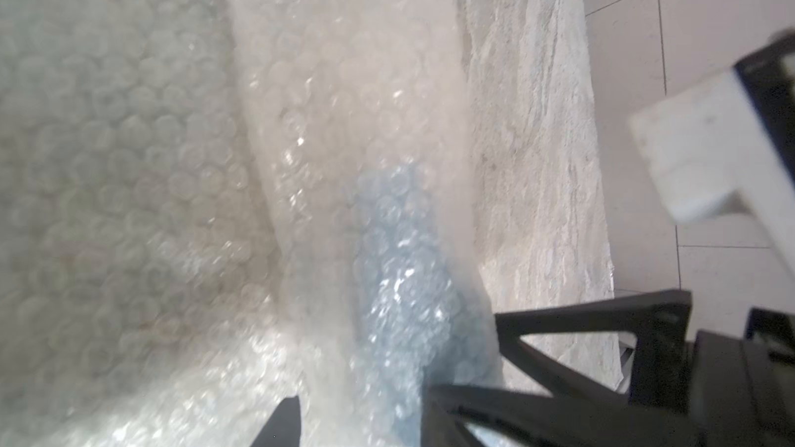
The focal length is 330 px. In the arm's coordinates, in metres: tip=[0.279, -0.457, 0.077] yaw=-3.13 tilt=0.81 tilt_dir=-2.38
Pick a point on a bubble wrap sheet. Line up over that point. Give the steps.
Bubble wrap sheet: at (189, 226)
Going straight down, the gripper lands at: (284, 345)
Gap right in the picture: about -0.037 m
Gap up in the picture: about 0.047 m
Picture right, in the arm's axes = (cos(yaw), sin(yaw)) = (cos(-3.13), sin(-3.13)) = (-1.000, -0.012)
Picture up, in the arm's axes = (-sin(yaw), cos(yaw)) = (0.012, -1.000)
Move = gap right * picture right + gap up * picture up = -0.037 * (-1.000, -0.012) + 0.047 * (0.012, -1.000) = (0.038, -0.047) m
Target = tip + move = (0.279, -0.457) + (0.038, -0.047) = (0.317, -0.504) m
Distance to move = sqrt(0.038^2 + (-0.047)^2) = 0.060 m
Lined up to begin with (within 0.02 m)? 0.060 >= 0.02, so no
